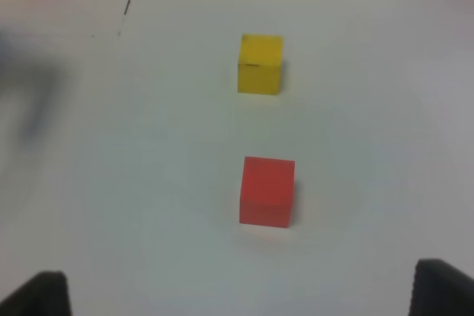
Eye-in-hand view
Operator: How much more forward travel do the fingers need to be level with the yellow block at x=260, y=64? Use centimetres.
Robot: 35.2 centimetres
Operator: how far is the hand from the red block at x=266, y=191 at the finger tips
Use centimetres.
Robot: 25.3 centimetres
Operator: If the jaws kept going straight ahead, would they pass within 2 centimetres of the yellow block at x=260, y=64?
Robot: No
